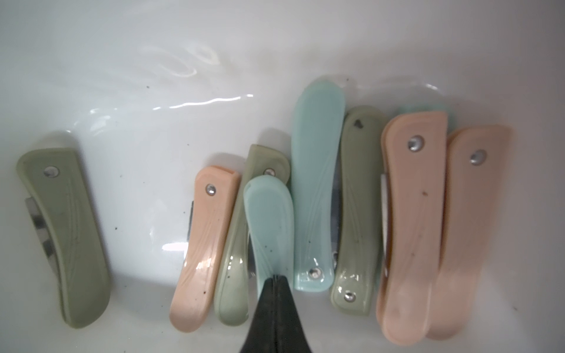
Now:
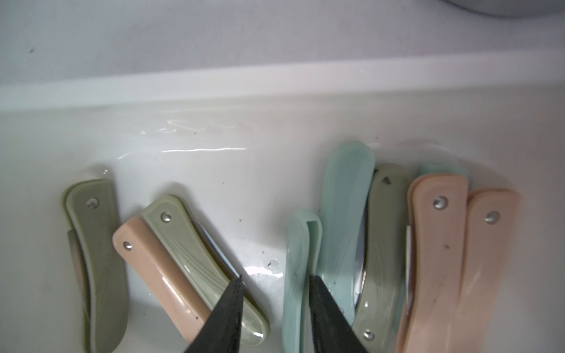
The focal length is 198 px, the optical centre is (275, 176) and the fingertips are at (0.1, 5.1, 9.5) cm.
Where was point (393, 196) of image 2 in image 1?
[366, 142]
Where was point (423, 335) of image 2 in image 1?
[403, 292]
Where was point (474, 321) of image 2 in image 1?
[459, 275]
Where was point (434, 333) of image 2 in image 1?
[415, 290]
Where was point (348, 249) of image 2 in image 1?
[322, 205]
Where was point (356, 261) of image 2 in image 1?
[332, 217]
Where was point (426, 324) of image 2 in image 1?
[405, 281]
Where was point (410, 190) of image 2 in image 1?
[384, 133]
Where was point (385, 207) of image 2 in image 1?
[358, 155]
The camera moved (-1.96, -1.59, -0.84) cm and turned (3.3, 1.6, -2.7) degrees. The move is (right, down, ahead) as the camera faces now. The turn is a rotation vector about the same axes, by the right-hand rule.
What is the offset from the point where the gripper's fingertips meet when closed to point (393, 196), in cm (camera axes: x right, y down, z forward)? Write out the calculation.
In image 1: (366, 142)
Lens distortion: small, but non-square pixels can throw off triangulation
Depth by eye ≈ 9.6 cm
Right of the camera = (x − centre x) × depth / focal length = (393 − 275) × 9.6 / 198 = 5.7 cm
Down from the camera = (y − centre y) × depth / focal length = (196 − 176) × 9.6 / 198 = 1.0 cm
Offset = (right, down, depth) − fingertips = (5.7, 1.0, 9.6) − (0.1, 5.1, 9.5) = (5.6, -4.1, 0.1) cm
Between the fingers? no
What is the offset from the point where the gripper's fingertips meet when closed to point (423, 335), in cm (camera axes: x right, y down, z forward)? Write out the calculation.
In image 1: (403, 292)
Lens distortion: small
Without the rotation = (403, 292) rotated by (-3.3, -1.6, 2.7) degrees = (394, 312)
Disparity in x = 394 − 423 = -29 px
Pixels from centre = 394 − 275 = 119 px
Depth = (focal length × move right − pixels from centre × move ahead) / disparity = (198 × (-1.96) − 119 × (-0.84)) / (-29) = (-388.08 − (-99.96)) / (-29) = -288.12 / (-29) = 9.9 cm
Right of the camera ≈ 7.5 cm
Down from the camera ≈ 7.4 cm
Offset = (right, down, depth) − fingertips = (7.5, 7.4, 9.9) − (0.1, 5.1, 9.5) = (7.4, 2.3, 0.4) cm
Between the fingers? no
